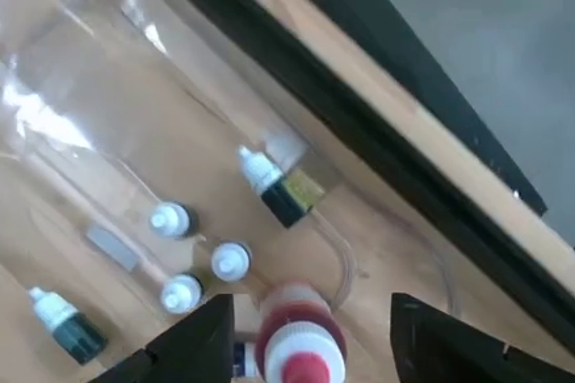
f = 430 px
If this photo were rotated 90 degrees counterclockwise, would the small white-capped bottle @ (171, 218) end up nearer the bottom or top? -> bottom
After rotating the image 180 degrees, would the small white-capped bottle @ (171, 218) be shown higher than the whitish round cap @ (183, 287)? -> no
